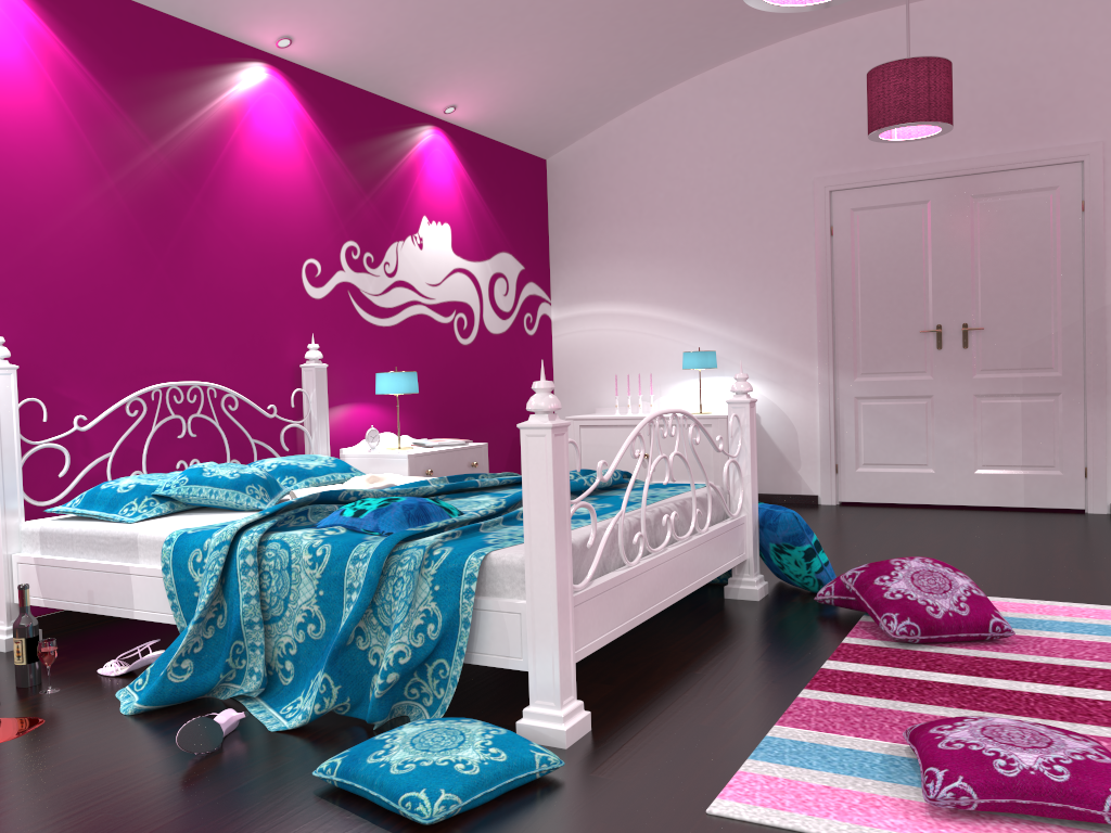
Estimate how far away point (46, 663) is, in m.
2.832
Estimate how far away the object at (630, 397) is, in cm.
657.9
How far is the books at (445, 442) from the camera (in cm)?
531.3
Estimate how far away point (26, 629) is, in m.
2.901
